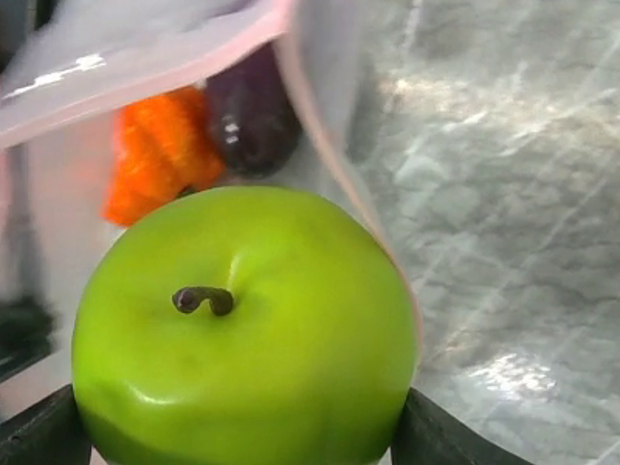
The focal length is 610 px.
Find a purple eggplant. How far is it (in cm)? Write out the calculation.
Location: (254, 127)
Edge pixels: (210, 130), (289, 102)
Apparent size = √((289 − 210)² + (130 − 102)²) = 84 px
Actual size ≈ 3.7 cm
Depth = focal length × actual size ÷ apparent size = 610 × 3.7 ÷ 84 = 26.9 cm
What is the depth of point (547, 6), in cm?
23.3
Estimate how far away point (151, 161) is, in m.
0.278
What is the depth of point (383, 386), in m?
0.120
